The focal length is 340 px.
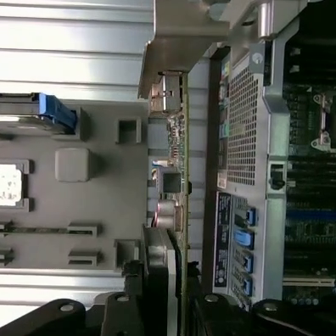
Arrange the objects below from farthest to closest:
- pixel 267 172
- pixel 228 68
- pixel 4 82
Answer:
pixel 4 82 → pixel 228 68 → pixel 267 172

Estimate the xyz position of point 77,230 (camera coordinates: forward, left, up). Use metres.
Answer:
(0.390, 0.108, -0.074)

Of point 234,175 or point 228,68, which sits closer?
point 234,175

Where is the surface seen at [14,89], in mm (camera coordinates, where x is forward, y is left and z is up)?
(410, 195, 99)

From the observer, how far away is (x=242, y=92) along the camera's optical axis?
334 millimetres

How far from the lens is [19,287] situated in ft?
1.360

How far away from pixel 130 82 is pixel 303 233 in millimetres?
287

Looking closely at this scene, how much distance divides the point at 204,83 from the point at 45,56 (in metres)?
0.204

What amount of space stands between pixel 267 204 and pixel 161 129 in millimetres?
198

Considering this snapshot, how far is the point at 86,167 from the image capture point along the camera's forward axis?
276 millimetres

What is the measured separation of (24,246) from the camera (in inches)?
15.95

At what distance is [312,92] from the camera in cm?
42.3

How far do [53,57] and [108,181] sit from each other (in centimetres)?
17.0

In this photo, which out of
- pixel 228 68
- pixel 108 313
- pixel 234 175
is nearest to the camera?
pixel 108 313

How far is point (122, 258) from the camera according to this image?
0.409 meters

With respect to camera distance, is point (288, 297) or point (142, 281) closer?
point (142, 281)

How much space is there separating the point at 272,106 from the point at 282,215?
8.6 centimetres

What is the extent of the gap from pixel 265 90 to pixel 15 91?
0.304m

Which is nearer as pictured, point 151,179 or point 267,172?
point 267,172

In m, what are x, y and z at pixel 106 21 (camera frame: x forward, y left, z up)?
(0.417, 0.078, 0.184)

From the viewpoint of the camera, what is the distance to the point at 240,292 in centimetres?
35.9

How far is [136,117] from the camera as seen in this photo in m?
0.380

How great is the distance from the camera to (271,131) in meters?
0.265
